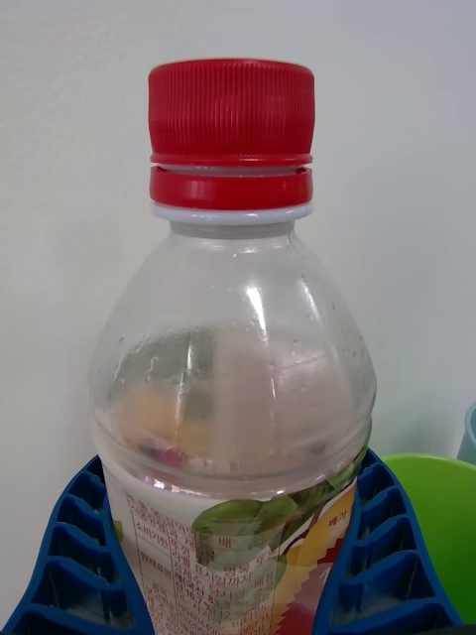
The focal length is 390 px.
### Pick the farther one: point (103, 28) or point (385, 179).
point (385, 179)

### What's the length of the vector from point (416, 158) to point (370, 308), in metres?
0.128

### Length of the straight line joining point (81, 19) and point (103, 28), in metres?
0.011

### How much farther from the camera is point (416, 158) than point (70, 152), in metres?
0.093

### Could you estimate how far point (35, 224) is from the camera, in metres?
0.228

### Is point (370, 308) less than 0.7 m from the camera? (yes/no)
yes

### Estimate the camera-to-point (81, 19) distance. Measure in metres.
0.207

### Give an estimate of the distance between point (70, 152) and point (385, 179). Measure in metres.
0.228

